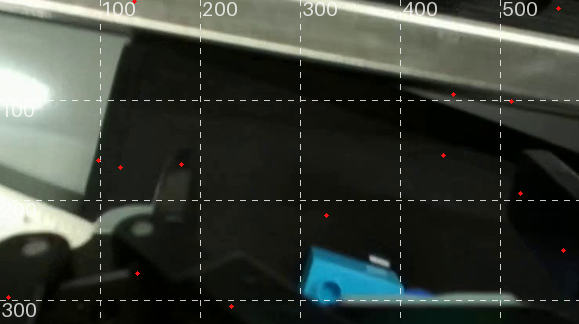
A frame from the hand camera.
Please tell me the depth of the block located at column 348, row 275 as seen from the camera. 8.7 inches
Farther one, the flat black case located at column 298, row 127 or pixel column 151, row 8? the flat black case located at column 298, row 127
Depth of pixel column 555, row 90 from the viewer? 8.1 inches
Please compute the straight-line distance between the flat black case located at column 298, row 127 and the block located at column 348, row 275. 2.4 inches
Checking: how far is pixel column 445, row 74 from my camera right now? 7.9 inches
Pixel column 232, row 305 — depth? 3.3 inches
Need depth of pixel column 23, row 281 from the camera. 3.7 inches
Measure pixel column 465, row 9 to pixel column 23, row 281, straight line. 45.3 inches
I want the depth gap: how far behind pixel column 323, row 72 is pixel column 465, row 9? 35.7 inches
